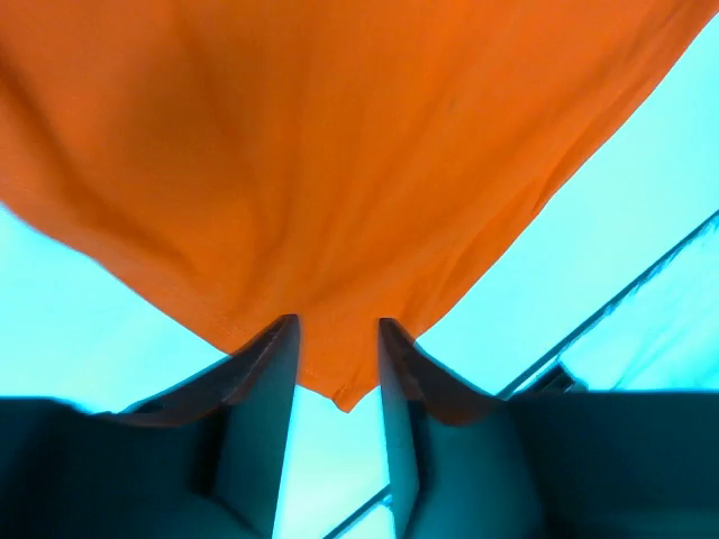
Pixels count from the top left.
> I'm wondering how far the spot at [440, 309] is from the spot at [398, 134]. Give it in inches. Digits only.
5.0
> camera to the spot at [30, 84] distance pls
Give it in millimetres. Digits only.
172
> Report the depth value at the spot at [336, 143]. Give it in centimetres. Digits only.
22.0
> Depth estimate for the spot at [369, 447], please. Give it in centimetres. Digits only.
35.6
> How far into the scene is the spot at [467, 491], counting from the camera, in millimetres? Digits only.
55
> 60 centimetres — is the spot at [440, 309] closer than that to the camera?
Yep.
